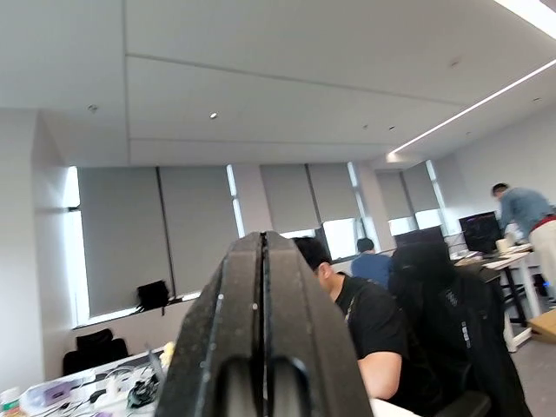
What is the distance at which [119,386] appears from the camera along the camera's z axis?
1.023 meters

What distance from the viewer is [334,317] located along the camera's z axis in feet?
0.208

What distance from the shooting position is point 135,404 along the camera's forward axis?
2.978 feet

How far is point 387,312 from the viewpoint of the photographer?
0.841 metres

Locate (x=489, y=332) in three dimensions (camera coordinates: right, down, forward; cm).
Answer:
(76.0, 37.4, 90.9)

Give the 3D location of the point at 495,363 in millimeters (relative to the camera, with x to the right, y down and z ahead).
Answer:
(757, 467, 875)

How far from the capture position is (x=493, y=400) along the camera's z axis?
848mm

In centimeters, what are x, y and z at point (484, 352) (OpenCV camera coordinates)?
(73.3, 43.8, 89.6)

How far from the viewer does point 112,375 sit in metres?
1.109

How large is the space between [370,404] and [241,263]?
0.043 m

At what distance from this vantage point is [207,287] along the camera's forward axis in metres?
0.069

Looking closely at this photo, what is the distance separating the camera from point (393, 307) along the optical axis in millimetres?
861

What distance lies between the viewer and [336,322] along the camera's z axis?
62 millimetres
